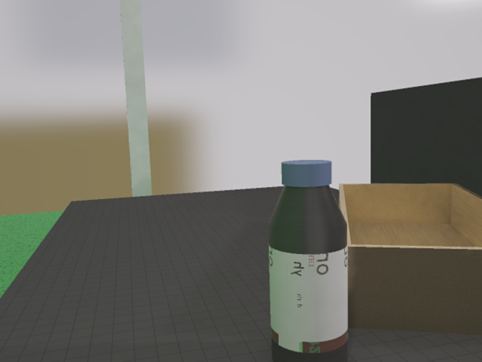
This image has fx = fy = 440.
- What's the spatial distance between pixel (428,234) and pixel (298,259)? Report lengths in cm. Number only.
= 35.8
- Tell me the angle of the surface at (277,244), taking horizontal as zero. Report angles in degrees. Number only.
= 90
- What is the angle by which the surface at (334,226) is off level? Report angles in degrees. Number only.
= 67
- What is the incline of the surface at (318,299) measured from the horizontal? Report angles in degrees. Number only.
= 90
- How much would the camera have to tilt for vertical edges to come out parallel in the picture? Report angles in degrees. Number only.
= 7
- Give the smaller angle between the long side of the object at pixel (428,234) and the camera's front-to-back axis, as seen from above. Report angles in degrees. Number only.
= 12
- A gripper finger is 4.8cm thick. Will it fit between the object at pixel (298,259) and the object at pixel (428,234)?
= nope
